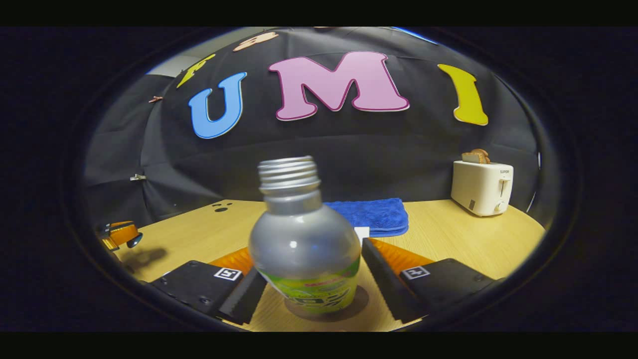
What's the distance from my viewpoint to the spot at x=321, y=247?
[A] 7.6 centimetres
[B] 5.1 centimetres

A

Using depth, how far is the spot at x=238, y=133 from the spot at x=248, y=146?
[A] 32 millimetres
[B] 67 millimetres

B

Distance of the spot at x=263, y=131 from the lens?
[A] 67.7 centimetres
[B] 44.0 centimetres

B

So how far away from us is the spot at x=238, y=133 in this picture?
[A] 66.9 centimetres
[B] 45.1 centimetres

B

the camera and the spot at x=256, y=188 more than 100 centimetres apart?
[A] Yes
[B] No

B

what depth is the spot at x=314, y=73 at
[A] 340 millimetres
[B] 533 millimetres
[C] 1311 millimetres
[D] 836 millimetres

A

